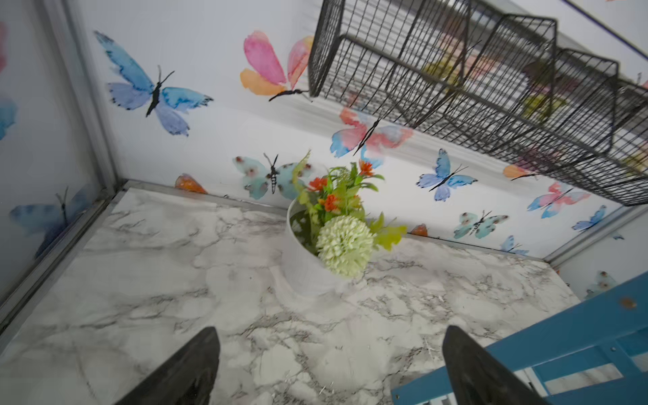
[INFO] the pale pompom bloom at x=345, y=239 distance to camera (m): 0.245
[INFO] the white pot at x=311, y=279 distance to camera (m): 0.308
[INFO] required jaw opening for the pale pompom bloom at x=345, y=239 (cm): 6.1
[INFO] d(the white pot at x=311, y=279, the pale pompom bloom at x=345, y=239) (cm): 9.5
